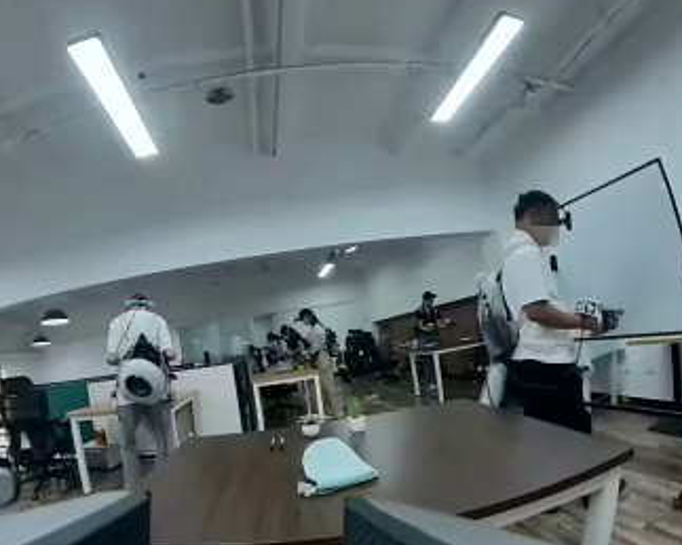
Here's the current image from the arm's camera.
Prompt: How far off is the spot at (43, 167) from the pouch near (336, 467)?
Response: 14.3 feet.

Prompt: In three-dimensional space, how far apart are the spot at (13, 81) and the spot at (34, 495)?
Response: 12.1 feet.

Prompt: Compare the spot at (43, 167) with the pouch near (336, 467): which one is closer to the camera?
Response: The pouch near (336, 467).

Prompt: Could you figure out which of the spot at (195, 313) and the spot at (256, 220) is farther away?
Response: The spot at (195, 313).

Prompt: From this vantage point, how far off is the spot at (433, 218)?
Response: 13.2 feet.

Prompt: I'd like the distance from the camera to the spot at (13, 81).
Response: 5.6 feet.

